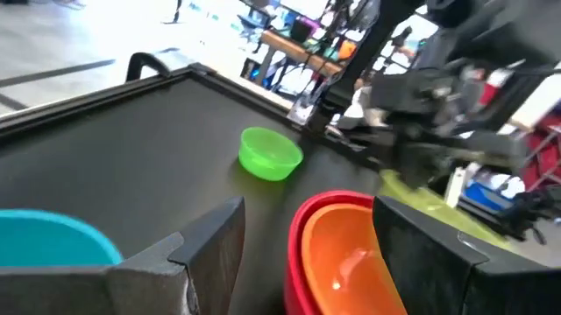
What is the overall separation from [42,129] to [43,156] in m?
0.07

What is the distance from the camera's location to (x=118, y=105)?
1.724 feet

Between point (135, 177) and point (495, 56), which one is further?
point (135, 177)

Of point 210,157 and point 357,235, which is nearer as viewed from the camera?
point 357,235

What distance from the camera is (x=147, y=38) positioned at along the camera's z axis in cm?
338.7

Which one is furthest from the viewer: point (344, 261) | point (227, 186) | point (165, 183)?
point (227, 186)

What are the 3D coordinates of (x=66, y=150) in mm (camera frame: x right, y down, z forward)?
(-294, -13, 381)

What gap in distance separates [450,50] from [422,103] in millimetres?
70

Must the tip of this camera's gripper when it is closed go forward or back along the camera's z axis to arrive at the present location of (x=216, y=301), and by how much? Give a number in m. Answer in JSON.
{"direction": "back", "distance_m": 0.034}

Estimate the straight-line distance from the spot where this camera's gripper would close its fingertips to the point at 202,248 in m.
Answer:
0.05

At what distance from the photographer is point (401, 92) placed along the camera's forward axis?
0.26 m

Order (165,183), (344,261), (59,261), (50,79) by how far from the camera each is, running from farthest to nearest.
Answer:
(50,79)
(165,183)
(344,261)
(59,261)

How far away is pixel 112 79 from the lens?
2248 millimetres

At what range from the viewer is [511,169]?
25.8 cm

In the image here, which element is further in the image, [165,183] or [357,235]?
[165,183]

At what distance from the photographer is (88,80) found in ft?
6.91

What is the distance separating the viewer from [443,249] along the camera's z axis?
6.5cm

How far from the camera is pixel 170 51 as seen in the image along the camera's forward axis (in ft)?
11.01

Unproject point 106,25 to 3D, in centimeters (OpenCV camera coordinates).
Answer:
(-201.9, -154.4, 321.0)

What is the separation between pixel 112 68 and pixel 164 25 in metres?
1.95

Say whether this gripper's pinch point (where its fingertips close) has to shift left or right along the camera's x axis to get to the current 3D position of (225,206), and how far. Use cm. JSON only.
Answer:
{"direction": "left", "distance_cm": 2.9}

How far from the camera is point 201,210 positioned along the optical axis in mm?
390

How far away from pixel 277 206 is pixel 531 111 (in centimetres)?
331.7

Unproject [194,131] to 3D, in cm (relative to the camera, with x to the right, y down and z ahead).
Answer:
(-17.4, -5.7, 55.5)

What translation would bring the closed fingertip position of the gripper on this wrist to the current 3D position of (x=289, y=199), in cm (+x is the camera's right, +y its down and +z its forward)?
(0.1, 4.8, 38.5)

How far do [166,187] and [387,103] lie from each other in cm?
31.0

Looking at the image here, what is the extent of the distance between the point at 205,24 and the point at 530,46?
3.94 m
